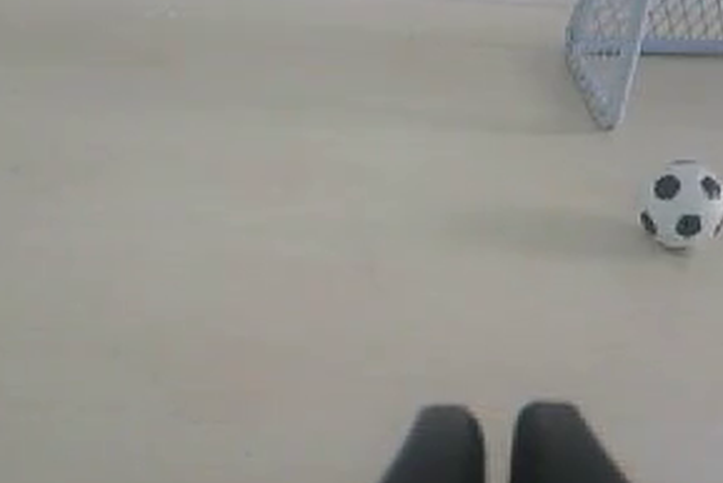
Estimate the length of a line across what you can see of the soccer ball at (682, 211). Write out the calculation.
Physical size ~ 3.6 cm
Endpoints: (682, 161), (682, 249)
Size in pixels = 249 - 161 = 88 px
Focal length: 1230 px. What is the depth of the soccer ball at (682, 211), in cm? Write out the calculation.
Depth = focal length * physical size / size in pixels = 1230 * 3.6 / 88 = 50.3 cm
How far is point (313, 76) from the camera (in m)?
0.609
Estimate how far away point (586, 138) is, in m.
0.588
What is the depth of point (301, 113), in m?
0.575
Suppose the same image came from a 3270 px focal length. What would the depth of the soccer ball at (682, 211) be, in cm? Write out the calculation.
Depth = focal length * physical size / size in pixels = 3270 * 3.6 / 88 = 133.8 cm
